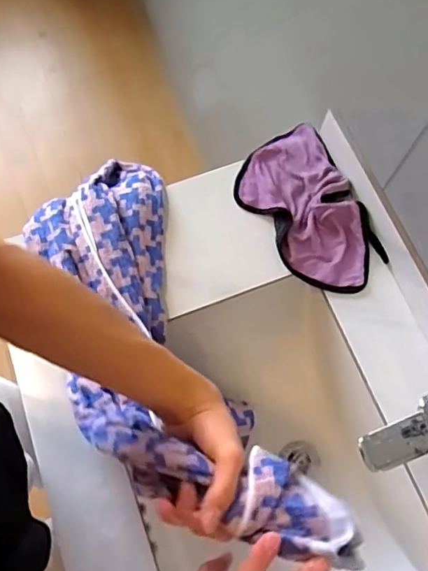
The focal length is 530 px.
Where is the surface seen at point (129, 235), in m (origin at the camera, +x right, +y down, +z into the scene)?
(-0.106, -0.063, 0.659)

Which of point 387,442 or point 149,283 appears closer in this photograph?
point 387,442

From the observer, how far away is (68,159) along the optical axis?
1.937 meters

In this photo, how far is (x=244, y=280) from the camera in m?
0.679

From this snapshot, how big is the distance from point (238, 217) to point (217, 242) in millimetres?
45

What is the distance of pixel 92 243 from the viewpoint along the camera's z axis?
0.646 metres

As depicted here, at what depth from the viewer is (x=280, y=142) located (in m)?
0.736

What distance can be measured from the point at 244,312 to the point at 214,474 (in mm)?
278

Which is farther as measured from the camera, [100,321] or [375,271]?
[375,271]

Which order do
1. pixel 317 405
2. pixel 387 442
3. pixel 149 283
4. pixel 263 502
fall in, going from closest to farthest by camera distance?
pixel 263 502 < pixel 387 442 < pixel 149 283 < pixel 317 405

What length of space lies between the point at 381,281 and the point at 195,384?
0.307 meters

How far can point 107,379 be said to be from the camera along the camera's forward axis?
1.567 ft

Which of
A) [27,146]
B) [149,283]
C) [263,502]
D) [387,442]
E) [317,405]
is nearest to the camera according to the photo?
[263,502]

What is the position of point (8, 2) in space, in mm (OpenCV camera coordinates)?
(-779, -1074, 1935)

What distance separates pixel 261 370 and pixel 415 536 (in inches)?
10.62

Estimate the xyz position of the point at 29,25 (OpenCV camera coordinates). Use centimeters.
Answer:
(-70.6, -99.3, 195.3)

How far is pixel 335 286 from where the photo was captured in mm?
675

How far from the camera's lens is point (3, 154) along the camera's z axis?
1853 mm

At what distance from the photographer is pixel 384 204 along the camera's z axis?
0.656m

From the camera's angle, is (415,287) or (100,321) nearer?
(100,321)

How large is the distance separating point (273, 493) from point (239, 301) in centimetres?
28.7

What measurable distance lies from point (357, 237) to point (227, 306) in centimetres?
18.8

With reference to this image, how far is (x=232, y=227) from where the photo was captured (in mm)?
711
